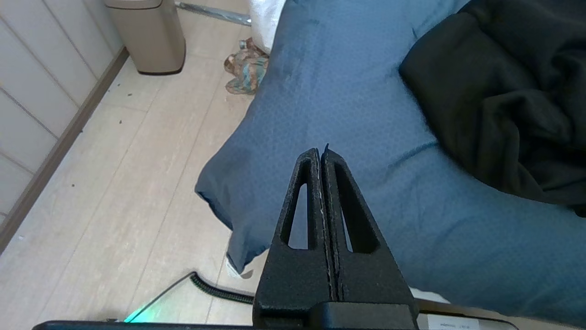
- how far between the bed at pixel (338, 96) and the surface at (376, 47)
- roughly 4.0 in
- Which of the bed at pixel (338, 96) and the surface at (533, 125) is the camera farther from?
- the bed at pixel (338, 96)
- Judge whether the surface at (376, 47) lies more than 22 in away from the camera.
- no
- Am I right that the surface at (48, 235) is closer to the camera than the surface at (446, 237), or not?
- no
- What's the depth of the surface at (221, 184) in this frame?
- roughly 18.2 in
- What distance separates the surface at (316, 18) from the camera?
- roughly 17.5 in
